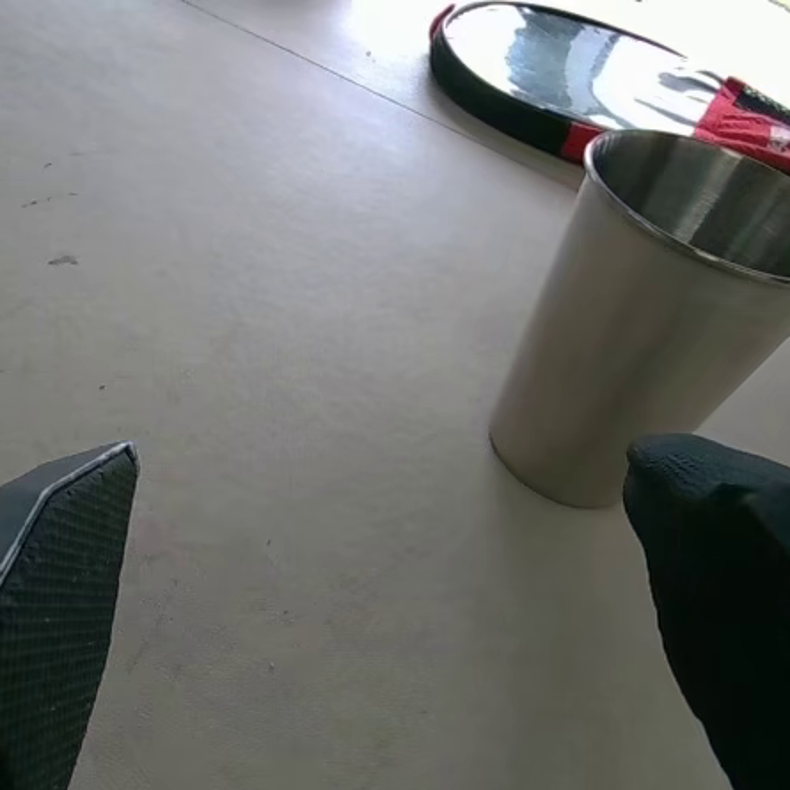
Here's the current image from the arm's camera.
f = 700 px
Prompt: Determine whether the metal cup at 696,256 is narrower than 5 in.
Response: Yes

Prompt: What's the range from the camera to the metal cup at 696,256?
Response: Approx. 0.137 m

